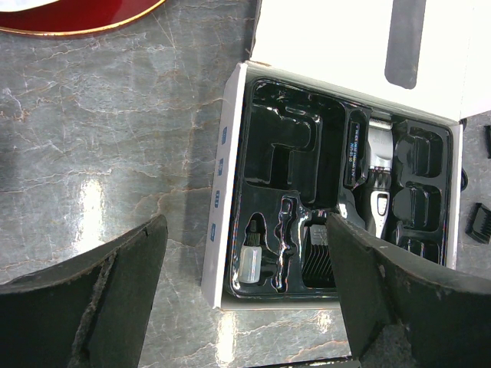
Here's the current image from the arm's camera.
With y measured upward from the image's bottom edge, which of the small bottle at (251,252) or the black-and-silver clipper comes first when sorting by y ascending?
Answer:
The small bottle.
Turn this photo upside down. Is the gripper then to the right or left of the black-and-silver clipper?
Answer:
Right.
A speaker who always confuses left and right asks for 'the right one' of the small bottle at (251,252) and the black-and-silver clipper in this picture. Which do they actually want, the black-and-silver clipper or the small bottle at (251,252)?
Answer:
The small bottle.
